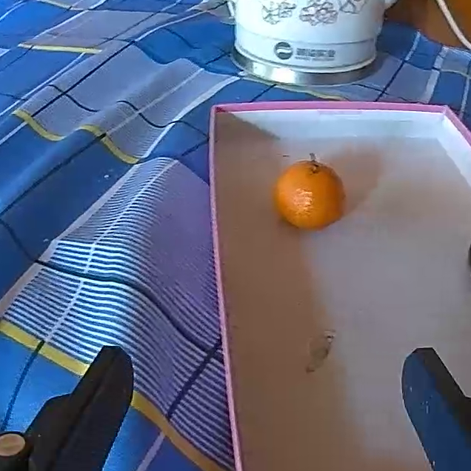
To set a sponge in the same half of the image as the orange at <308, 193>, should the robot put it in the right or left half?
right

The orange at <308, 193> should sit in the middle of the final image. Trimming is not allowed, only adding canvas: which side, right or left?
right

